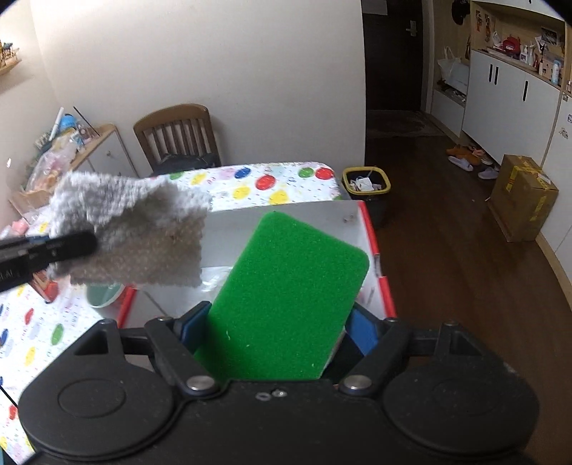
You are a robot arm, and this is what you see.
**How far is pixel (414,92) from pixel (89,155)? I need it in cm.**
285.7 cm

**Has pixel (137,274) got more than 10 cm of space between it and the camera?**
yep

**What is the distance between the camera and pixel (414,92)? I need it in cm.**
220.1 cm

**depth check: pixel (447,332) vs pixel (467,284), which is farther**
pixel (467,284)

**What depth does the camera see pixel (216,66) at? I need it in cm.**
93.5 cm

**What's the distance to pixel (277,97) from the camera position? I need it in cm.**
105.6 cm

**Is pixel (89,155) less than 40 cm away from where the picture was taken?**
nope

